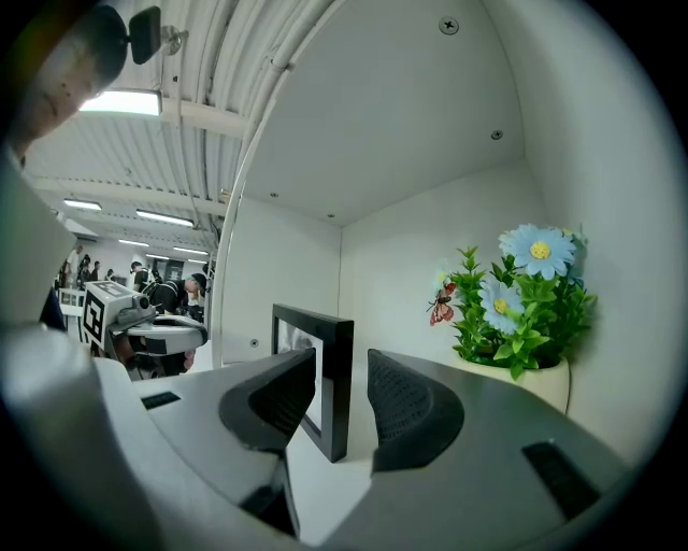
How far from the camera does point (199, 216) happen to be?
8.713 ft

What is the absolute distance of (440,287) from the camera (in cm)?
13.4

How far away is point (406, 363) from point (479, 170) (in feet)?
0.857

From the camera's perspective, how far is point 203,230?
9.897 ft

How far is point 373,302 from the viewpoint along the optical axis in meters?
0.301

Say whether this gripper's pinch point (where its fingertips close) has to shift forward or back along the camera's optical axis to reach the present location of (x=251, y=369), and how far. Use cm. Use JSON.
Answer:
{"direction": "back", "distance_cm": 4.5}

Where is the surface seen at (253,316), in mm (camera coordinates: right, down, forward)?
(-161, 78, 261)

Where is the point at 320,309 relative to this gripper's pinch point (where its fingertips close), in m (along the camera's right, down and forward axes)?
(-0.045, 0.027, 0.244)

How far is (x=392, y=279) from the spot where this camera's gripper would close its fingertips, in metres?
0.194

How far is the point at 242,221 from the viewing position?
0.859 ft

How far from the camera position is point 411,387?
62 millimetres

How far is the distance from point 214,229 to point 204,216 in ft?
1.430

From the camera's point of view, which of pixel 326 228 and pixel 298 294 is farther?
pixel 326 228

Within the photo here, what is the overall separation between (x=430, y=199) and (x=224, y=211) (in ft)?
11.614

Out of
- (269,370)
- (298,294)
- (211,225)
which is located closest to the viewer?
(269,370)

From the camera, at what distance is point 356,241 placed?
0.357 m

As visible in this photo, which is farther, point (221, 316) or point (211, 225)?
point (211, 225)

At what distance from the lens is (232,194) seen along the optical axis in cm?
25.4

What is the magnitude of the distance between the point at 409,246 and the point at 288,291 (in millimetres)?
236

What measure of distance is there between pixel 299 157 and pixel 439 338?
1.021ft

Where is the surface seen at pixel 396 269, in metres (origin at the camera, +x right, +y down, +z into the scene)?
(0.089, -0.006, 0.270)

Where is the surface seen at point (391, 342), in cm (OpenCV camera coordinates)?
(8.1, 11.9, 25.8)

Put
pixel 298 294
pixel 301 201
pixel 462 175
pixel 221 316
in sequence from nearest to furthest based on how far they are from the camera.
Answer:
pixel 462 175
pixel 221 316
pixel 301 201
pixel 298 294

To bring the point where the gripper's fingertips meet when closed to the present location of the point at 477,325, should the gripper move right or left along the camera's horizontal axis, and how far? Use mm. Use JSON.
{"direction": "right", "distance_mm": 104}

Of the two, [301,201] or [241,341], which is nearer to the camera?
[241,341]

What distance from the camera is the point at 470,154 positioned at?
14.5 centimetres

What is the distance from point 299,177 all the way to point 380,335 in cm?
29.9
